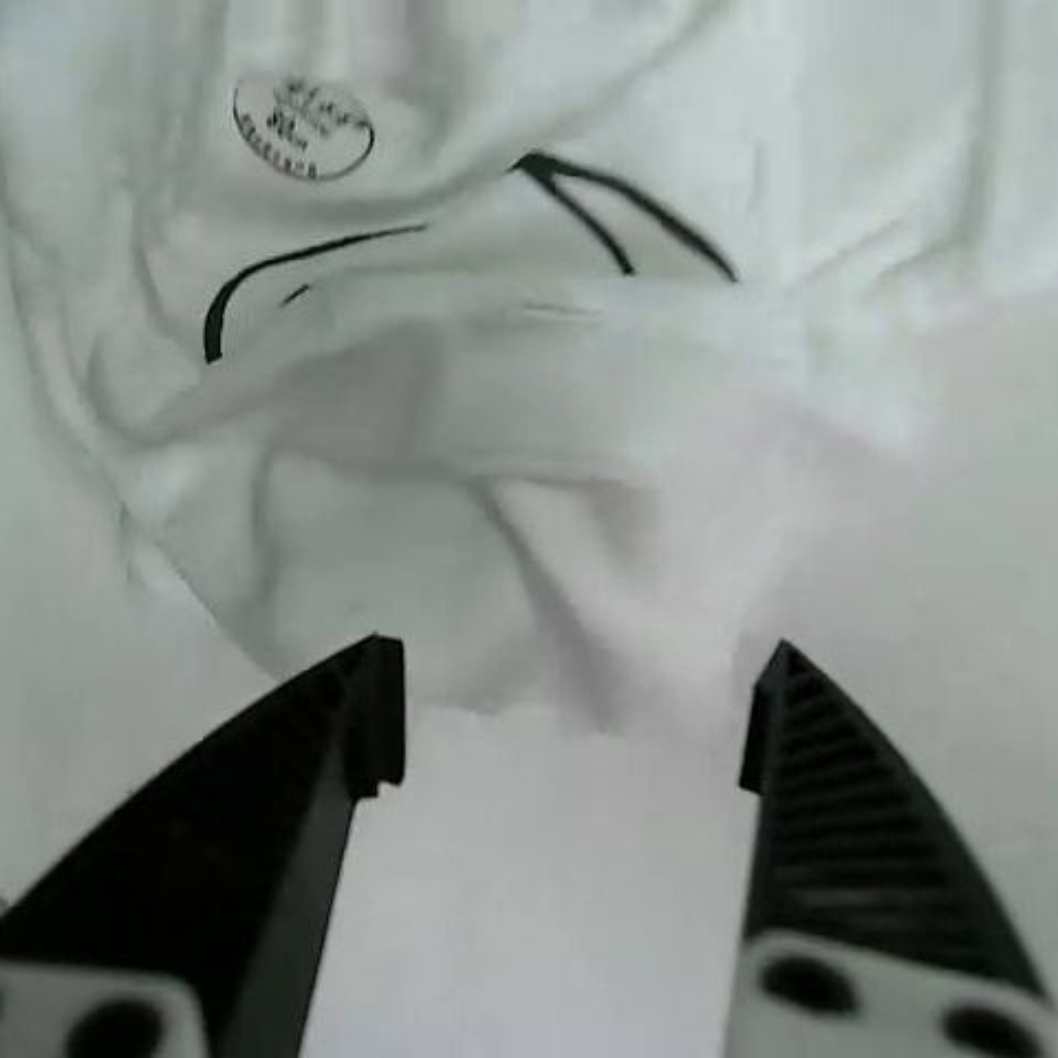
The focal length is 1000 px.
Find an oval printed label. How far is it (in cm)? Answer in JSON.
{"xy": [300, 124], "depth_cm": 18.7}
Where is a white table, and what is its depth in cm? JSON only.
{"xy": [979, 662], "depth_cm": 16.9}
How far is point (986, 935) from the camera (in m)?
0.081
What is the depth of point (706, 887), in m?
0.192
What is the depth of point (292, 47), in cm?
18.6
